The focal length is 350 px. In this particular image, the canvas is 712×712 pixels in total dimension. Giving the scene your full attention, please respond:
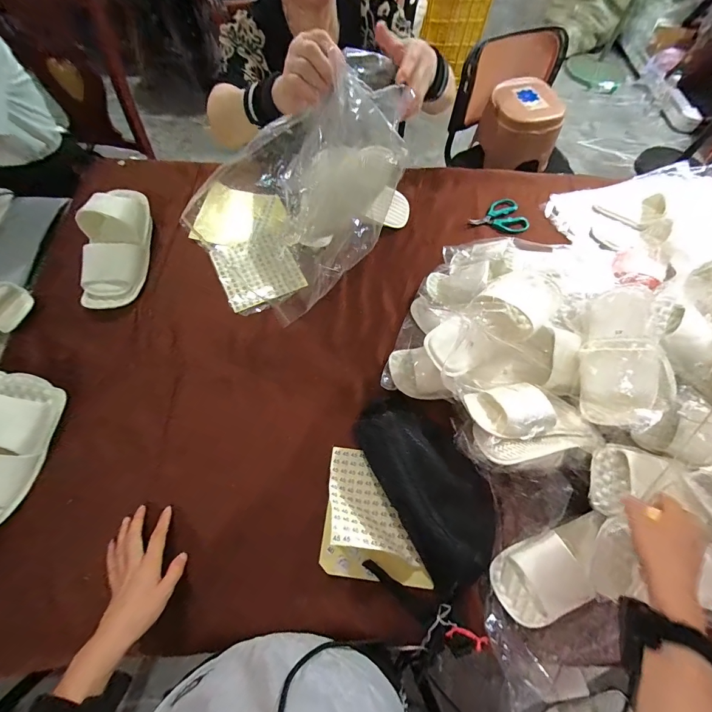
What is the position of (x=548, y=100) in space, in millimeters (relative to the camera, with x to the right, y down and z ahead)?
(698, -924, 1250)

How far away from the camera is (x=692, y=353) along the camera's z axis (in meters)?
0.57

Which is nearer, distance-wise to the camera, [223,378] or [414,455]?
[414,455]

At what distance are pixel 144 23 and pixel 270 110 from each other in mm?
2322

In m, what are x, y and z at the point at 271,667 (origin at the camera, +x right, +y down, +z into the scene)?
(-0.084, 0.311, 0.344)

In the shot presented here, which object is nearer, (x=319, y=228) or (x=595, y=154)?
(x=319, y=228)

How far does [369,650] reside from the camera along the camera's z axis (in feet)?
1.52

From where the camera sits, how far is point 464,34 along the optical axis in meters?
2.03

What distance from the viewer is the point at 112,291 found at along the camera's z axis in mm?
643

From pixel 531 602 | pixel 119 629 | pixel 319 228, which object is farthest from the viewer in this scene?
pixel 319 228

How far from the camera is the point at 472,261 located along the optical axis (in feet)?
2.24

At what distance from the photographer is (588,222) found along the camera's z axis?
816 millimetres

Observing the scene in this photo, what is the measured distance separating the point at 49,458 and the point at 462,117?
1.60 m

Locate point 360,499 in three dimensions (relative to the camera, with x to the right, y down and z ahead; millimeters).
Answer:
(7, 226, 544)

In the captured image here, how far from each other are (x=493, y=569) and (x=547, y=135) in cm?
147.3

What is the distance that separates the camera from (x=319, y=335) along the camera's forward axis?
0.69 m

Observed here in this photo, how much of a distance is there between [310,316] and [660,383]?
0.59m

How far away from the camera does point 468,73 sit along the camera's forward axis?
120.0 cm

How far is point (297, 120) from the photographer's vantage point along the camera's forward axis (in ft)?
1.68

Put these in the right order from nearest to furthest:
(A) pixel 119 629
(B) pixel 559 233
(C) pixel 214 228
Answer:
(A) pixel 119 629 < (C) pixel 214 228 < (B) pixel 559 233

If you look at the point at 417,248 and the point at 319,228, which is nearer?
the point at 319,228

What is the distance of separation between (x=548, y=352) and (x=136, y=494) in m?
0.74

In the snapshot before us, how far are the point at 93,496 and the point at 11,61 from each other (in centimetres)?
101.9
